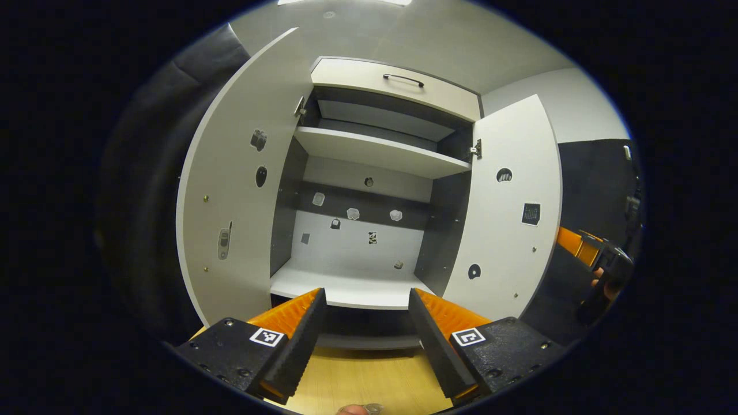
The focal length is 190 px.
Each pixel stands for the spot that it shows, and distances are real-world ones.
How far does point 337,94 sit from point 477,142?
40.9cm

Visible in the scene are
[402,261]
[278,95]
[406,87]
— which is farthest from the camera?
[402,261]

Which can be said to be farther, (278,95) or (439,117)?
(439,117)

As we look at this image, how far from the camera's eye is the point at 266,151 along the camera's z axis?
0.260 m

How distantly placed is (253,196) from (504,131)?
1.712 feet

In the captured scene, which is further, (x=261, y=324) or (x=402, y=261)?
(x=402, y=261)

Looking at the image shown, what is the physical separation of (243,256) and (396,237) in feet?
1.668

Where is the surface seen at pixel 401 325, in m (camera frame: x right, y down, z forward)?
(0.118, 0.461, 0.522)

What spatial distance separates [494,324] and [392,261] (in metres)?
0.604

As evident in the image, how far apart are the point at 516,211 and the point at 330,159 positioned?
0.578 metres

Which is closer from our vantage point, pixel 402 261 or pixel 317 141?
pixel 317 141

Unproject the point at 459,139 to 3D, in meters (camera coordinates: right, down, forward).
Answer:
(0.290, -0.254, 0.492)

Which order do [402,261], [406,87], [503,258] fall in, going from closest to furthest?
1. [503,258]
2. [406,87]
3. [402,261]

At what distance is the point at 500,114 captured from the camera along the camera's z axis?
300mm

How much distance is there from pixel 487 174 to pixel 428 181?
314 mm

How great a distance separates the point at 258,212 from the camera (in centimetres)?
28.1

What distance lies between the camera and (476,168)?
1.316ft

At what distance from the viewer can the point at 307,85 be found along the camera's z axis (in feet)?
1.060

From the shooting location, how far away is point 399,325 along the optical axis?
52.4cm

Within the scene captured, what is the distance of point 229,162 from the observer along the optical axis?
0.557 ft

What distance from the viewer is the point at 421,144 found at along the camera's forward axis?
25.80 inches

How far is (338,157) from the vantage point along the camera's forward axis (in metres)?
0.584

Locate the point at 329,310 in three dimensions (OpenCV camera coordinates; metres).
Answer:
(-0.137, 0.403, 0.557)
